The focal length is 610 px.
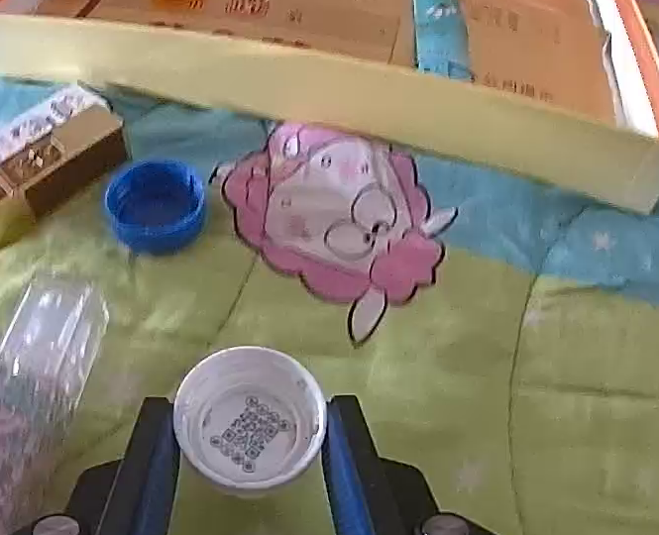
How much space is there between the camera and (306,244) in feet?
0.606

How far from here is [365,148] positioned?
0.204 metres

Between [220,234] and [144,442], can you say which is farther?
[220,234]

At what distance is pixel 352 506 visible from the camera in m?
0.091

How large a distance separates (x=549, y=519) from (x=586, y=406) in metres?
0.036

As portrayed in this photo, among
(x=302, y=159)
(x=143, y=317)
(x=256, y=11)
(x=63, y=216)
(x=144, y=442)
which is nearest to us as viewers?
(x=144, y=442)

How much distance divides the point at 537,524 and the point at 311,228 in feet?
0.357

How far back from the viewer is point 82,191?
0.191 meters

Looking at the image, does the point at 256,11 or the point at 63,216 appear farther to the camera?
the point at 256,11

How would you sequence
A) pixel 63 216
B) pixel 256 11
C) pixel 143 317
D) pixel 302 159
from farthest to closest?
1. pixel 256 11
2. pixel 302 159
3. pixel 63 216
4. pixel 143 317

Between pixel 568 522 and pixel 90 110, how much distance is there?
0.195 m

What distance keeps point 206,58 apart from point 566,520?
0.183 metres

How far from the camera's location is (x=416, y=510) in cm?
8.7

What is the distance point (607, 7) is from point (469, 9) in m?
0.088

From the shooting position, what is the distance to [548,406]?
15.6cm

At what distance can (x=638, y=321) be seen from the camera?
177 mm

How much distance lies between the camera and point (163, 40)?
0.649 feet

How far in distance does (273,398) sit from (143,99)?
0.152 metres

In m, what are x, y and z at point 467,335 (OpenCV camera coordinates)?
(0.039, 0.019, 0.169)

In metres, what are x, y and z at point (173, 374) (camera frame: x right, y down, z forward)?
(-0.040, 0.028, 0.154)

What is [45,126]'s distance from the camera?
0.197m

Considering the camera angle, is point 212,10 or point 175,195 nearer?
point 175,195

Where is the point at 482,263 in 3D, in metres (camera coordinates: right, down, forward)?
(0.047, -0.001, 0.185)
